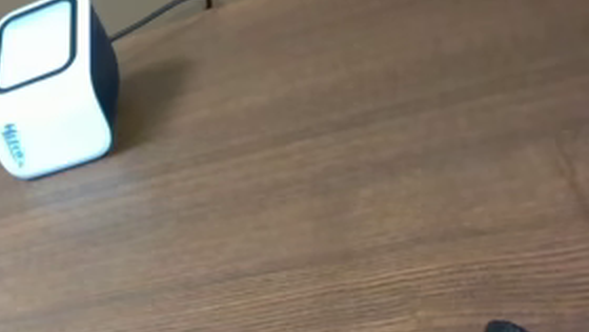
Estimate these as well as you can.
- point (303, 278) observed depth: 332 millimeters
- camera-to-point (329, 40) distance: 497 millimeters
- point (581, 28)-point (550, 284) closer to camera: Point (550, 284)
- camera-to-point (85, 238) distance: 405 millimeters
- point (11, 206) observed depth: 457 millimeters
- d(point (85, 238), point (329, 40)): 221 millimeters
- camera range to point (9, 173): 495 millimeters
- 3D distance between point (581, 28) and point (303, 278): 219 millimeters
